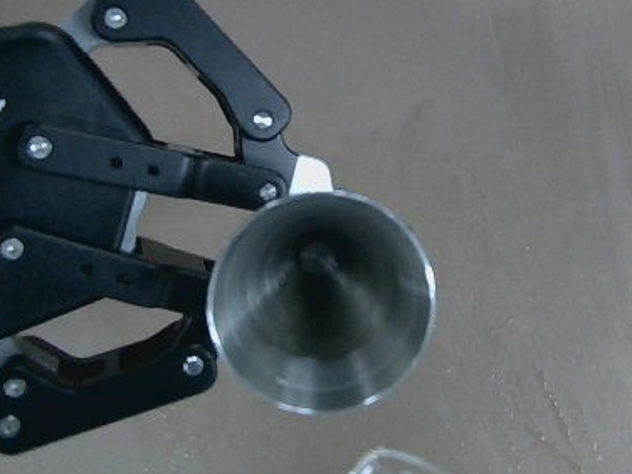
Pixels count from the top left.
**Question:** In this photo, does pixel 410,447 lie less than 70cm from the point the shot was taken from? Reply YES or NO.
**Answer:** YES.

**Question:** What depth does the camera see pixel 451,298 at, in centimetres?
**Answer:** 40.0

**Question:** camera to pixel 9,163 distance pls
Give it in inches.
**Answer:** 7.3

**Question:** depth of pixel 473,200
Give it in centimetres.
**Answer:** 40.1

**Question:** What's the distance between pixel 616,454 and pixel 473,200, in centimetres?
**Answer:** 14.5

